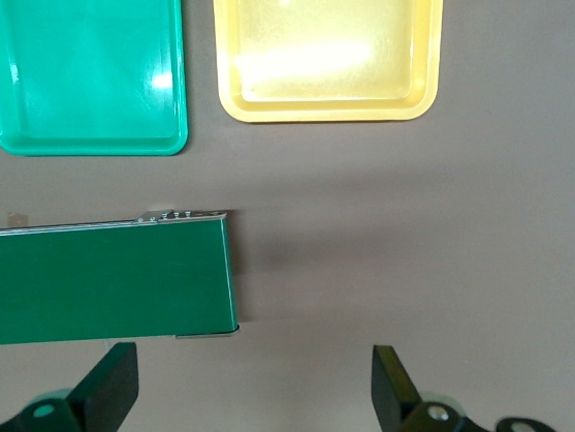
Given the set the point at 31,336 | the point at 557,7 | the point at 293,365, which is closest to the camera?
the point at 557,7

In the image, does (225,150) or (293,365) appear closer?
(225,150)

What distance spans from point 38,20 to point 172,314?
410mm

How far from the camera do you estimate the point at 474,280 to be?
0.57 metres

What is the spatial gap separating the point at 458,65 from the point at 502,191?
0.580ft

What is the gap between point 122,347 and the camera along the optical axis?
14.1 centimetres

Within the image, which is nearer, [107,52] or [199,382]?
[107,52]

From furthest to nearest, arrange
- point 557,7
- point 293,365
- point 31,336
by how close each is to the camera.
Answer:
point 293,365 → point 31,336 → point 557,7

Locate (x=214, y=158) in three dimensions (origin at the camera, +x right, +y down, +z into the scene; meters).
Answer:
(-0.098, -0.077, 0.533)

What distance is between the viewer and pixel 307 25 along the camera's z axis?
0.49 meters

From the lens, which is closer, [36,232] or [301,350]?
[36,232]

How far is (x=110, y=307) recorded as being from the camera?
0.51 m

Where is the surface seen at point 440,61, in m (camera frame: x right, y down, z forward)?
(0.191, -0.194, 0.496)

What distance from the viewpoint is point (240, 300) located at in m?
0.58

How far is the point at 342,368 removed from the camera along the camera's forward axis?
0.60m

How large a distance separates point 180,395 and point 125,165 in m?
0.36

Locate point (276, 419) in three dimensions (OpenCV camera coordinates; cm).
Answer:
(-1.8, 31.9, 63.0)

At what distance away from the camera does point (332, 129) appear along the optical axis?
520 millimetres

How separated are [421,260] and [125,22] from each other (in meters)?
0.50

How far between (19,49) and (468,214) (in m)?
0.63

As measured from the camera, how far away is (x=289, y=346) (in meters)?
0.60

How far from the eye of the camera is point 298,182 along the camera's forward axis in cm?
53.8

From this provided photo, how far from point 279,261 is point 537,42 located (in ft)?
1.42
